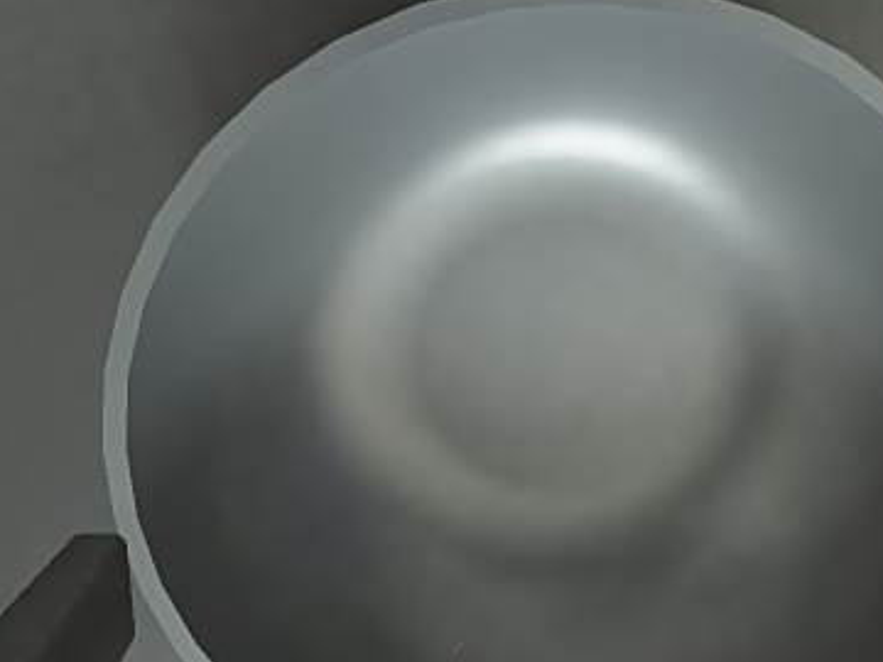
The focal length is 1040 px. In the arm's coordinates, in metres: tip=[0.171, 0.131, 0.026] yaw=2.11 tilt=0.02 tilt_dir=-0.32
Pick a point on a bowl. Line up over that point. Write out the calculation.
Bowl: at (572, 403)
Where the gripper would land: (560, 327)
Error right in the picture ≈ 0.003 m
Error up in the picture ≈ -0.013 m
Picture right, in the arm's axes = (cos(yaw), sin(yaw)) = (cos(2.11), sin(2.11)) = (-0.513, 0.858)
Picture up, in the arm's axes = (-sin(yaw), cos(yaw)) = (-0.858, -0.513)
Move = error right × picture right + error up × picture up = 0.003 × (-0.513, 0.858) + (-0.013) × (-0.858, -0.513) = (0.010, 0.009) m
New position = tip + move = (0.171, 0.131) + (0.010, 0.009) = (0.181, 0.140) m
Distance to move = √(0.010² + 0.009²) = 0.013 m
Lined up before the move (within 0.02 m)? 0.013 < 0.02, so yes
